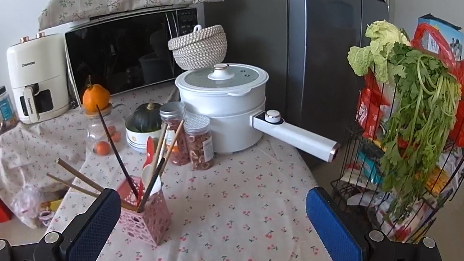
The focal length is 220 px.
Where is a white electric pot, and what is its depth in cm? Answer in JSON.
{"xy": [228, 93], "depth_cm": 45.5}
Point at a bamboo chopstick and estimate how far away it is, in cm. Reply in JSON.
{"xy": [60, 162], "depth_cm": 22.2}
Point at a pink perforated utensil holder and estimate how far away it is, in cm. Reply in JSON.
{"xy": [148, 225], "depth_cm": 31.2}
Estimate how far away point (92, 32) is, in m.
0.55
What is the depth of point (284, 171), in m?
0.49
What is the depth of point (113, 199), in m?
0.10
